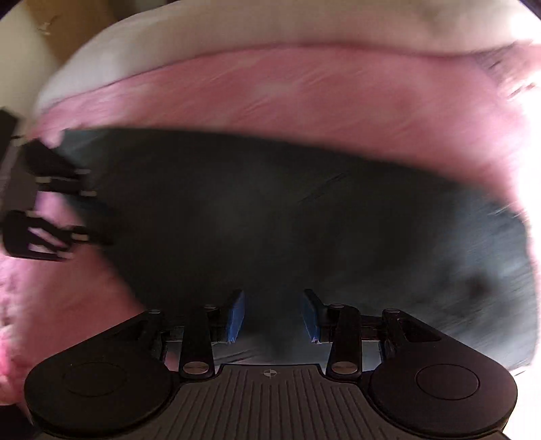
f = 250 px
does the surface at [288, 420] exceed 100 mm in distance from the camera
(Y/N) N.
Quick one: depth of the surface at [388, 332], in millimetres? 74 mm.
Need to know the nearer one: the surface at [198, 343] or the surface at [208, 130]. The surface at [198, 343].
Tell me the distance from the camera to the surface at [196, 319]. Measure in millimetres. 85 mm.
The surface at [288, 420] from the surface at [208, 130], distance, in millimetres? 378 mm.
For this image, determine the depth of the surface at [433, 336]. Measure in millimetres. 66 mm.
